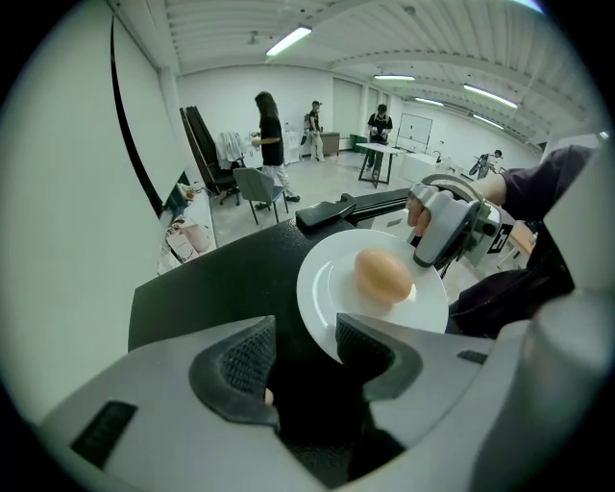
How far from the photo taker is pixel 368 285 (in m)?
0.141

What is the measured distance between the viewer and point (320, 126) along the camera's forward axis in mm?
3888

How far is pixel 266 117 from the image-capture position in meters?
1.421

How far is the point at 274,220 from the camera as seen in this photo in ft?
6.549

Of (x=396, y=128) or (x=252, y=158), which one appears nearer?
(x=252, y=158)

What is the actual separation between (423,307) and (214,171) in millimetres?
3296

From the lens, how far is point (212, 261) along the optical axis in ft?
0.577

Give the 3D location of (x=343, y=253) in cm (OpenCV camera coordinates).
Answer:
(4.4, 0.9, 17.0)

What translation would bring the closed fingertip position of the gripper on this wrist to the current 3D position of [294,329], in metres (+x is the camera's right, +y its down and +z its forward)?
(-0.019, 0.024, 0.013)

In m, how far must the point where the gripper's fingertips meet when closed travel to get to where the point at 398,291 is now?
0.084

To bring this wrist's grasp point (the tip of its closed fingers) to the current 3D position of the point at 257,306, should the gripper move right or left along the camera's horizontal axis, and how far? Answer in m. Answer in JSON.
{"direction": "left", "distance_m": 0.059}

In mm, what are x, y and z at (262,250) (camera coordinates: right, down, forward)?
(-57, 6, 184)

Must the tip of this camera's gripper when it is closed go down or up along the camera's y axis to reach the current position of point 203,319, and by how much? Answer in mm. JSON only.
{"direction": "down", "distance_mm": 26}

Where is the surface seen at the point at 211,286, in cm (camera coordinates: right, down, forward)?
(-11.3, 4.9, 15.3)

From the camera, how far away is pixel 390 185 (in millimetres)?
2841

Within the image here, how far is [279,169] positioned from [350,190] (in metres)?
1.428

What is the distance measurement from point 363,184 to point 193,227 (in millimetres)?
3024

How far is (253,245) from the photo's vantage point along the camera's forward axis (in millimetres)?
190

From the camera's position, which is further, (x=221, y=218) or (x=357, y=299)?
(x=221, y=218)

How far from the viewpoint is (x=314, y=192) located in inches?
102.29

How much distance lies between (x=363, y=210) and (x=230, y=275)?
0.751ft

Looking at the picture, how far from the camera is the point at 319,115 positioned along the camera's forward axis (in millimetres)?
3628

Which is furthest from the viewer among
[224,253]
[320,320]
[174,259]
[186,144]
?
[186,144]

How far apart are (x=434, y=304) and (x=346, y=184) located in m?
3.141

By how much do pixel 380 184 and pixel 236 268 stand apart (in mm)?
3472

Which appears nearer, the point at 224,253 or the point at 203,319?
the point at 203,319

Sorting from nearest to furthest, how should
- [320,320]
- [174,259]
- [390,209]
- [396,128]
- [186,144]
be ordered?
[320,320]
[390,209]
[174,259]
[186,144]
[396,128]
